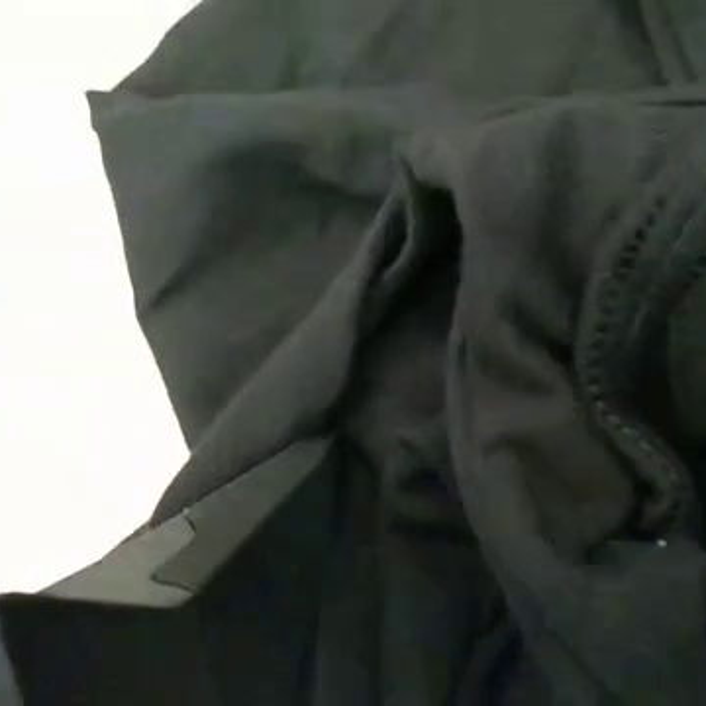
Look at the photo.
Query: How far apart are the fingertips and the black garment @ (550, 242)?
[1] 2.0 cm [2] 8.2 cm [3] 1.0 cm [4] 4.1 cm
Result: 4
